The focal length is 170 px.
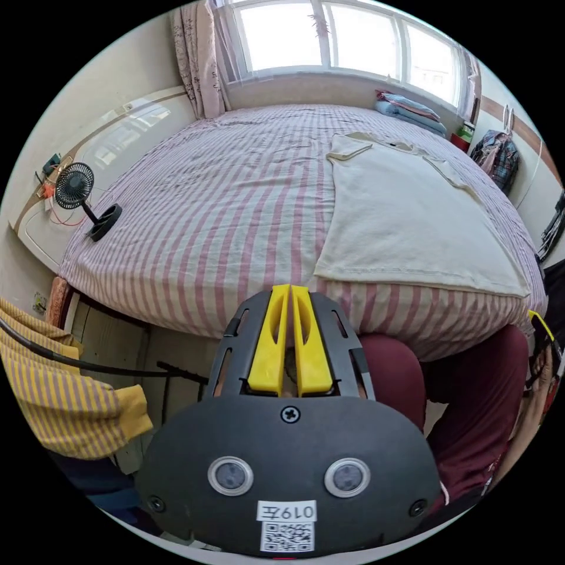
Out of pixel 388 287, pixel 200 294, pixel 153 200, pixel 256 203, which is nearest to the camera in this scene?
pixel 388 287

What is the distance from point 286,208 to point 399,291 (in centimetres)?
28.1

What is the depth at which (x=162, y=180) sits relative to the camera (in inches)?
21.17

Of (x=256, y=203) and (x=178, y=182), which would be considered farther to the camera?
(x=178, y=182)

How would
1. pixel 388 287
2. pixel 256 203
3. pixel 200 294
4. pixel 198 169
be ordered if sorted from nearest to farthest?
pixel 388 287 → pixel 200 294 → pixel 256 203 → pixel 198 169

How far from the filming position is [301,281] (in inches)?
10.68

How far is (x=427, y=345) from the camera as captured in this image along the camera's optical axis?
0.891ft

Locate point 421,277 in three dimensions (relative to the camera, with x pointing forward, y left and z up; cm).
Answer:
(22.8, -23.8, 1.5)

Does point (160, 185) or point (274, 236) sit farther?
point (160, 185)

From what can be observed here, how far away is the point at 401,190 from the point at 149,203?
843 millimetres

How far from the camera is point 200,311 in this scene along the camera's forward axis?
30.0 centimetres

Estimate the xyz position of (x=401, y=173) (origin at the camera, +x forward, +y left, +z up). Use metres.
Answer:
(0.383, -0.383, 0.366)

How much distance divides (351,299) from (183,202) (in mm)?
532

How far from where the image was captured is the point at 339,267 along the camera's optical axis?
262 millimetres

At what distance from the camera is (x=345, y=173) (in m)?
0.395

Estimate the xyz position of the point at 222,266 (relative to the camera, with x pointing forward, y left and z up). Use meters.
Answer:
(0.291, 0.115, 0.037)

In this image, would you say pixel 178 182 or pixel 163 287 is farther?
pixel 178 182

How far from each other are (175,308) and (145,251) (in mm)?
182

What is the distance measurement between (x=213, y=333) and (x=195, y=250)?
183mm

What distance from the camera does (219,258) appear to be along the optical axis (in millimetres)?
298

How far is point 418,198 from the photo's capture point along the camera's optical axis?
32.4 centimetres

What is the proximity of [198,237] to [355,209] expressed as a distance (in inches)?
13.79

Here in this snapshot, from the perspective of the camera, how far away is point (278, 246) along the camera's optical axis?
0.301 meters
